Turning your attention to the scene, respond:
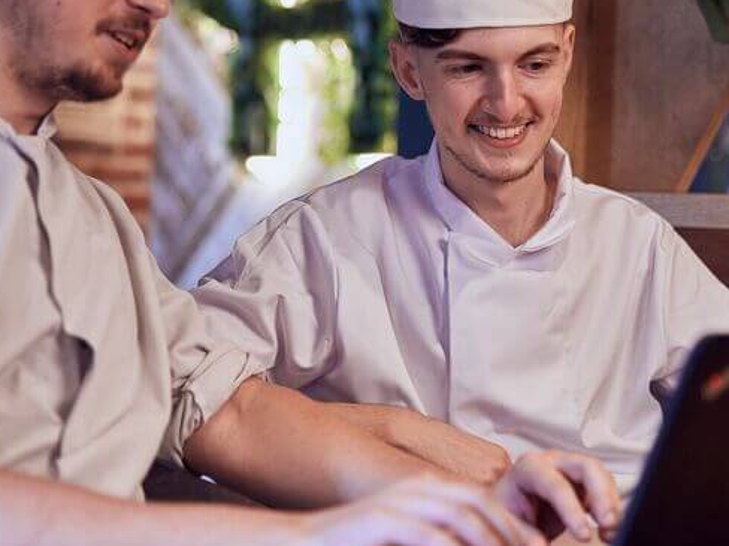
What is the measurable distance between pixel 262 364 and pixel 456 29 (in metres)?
0.49

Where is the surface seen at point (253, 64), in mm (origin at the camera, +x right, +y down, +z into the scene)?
(-358, -670, 5627)

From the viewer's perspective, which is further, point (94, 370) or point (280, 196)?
point (280, 196)

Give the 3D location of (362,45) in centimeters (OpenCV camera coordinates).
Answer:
(-1, -70, 534)

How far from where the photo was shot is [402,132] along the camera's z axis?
2901mm

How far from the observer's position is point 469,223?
7.45 ft

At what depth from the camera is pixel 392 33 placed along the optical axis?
5.20m

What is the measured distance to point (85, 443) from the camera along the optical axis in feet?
5.04

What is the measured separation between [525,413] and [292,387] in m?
0.30

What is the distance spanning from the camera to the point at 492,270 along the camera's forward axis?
2.26 meters

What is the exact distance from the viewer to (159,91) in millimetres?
5992

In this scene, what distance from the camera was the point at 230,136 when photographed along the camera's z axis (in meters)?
5.72

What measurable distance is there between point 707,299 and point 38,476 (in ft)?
3.90

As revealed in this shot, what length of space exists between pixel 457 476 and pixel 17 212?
0.60 meters

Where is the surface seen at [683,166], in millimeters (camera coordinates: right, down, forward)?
(470, -157, 2575)

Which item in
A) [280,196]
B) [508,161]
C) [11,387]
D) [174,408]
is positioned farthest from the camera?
[280,196]

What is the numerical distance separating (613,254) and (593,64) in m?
0.48

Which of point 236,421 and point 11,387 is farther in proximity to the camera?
point 236,421

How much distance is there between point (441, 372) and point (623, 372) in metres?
0.24

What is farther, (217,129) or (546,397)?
(217,129)

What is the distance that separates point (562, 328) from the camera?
2263 mm

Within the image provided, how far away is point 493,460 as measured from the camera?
193 cm

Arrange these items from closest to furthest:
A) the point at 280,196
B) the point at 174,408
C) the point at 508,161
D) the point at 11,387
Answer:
the point at 11,387, the point at 174,408, the point at 508,161, the point at 280,196
